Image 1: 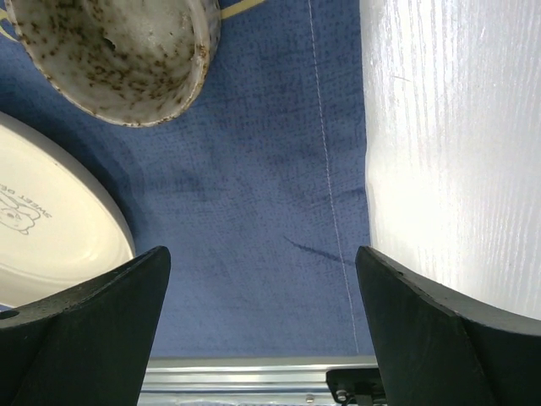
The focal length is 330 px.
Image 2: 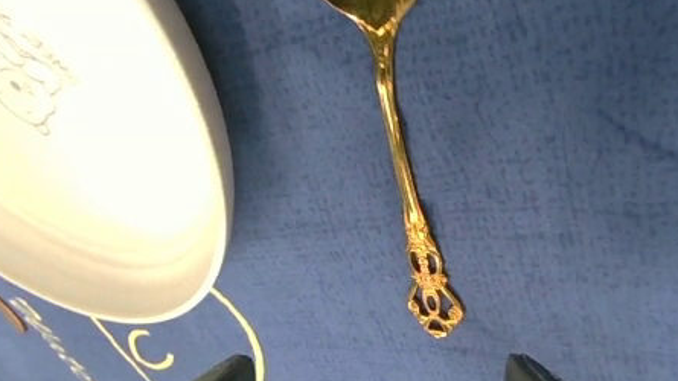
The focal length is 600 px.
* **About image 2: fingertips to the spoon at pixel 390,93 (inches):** 2.7
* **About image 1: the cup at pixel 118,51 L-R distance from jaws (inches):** left by 2.6
